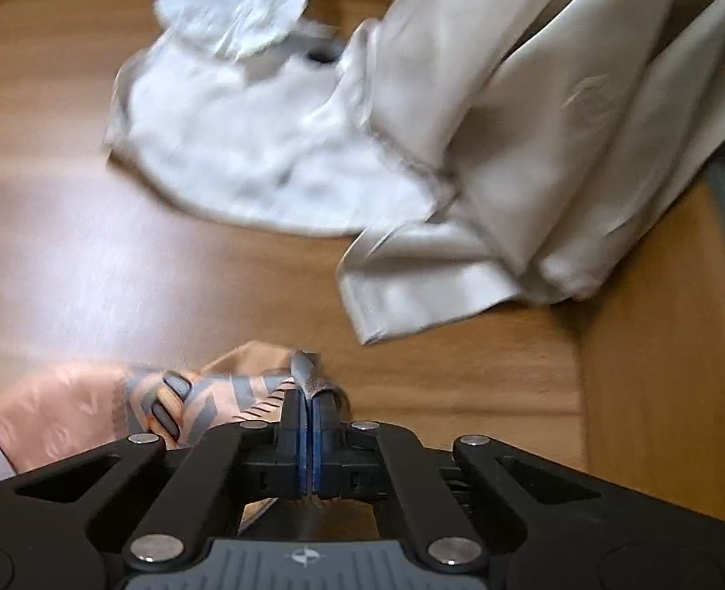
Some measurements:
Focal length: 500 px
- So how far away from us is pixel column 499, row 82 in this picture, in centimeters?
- The camera is 22.2 centimeters from pixel column 499, row 82.
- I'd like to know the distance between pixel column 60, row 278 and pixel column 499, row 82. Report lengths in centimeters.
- Just about 24.8 centimeters.
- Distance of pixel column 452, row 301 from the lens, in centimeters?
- I'd say 27.4 centimeters.
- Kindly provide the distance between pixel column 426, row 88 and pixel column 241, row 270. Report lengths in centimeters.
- 14.1 centimeters
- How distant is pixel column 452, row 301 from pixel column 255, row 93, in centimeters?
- Roughly 18.1 centimeters.
